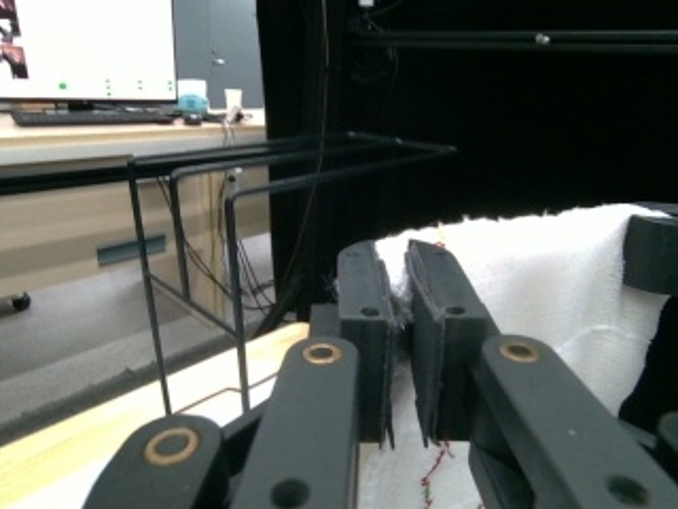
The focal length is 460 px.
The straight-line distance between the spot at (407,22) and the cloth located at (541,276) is 1.30 m.
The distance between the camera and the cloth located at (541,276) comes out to 0.14 m.
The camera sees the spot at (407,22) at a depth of 1.26 m.
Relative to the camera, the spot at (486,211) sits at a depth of 1.25 m.
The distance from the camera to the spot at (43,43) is 1.38 m.
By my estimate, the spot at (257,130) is 1.62 m from the camera.
